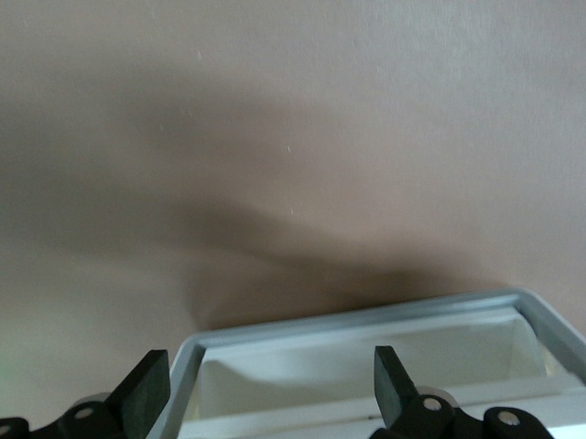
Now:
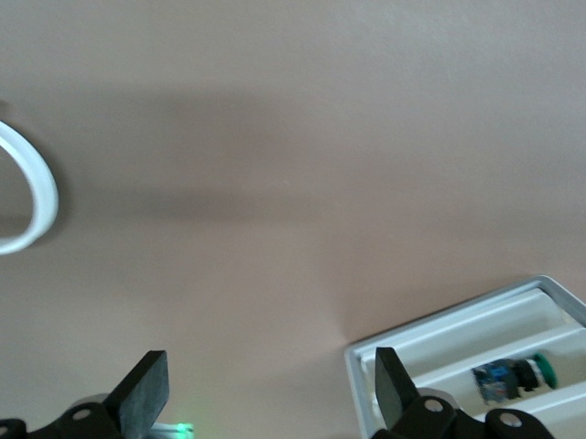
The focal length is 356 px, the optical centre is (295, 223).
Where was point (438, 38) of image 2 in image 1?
out of view
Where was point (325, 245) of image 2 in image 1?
[175, 139]
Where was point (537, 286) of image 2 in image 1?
[514, 305]
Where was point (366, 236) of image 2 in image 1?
[249, 141]
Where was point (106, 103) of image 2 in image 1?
out of view
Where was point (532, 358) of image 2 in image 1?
hidden
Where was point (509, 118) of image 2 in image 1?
out of view
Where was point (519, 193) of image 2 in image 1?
[526, 131]
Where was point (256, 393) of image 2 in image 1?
[46, 374]
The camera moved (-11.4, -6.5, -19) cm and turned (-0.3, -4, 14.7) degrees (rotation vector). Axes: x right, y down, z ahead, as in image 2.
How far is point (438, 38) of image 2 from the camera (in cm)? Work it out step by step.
In image 1: out of view, so can't triangulate
Estimated depth ≈ 33.9 cm
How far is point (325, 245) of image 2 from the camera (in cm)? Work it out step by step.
In image 1: (175, 139)
Lens distortion: small
Without the rotation = (175, 139) rotated by (0.3, 4, -14.7) degrees = (185, 168)
Parallax in x = 185 - 325 = -140 px
Pixels from centre = 185 - 295 = -110 px
Depth = (focal length × move right - pixels from centre × move ahead) / parallax = (356 × (-11.4) - (-110) × (-19)) / (-140) = (-4058.4 - 2090) / (-140) = -6148.4 / (-140) = 43.9 cm
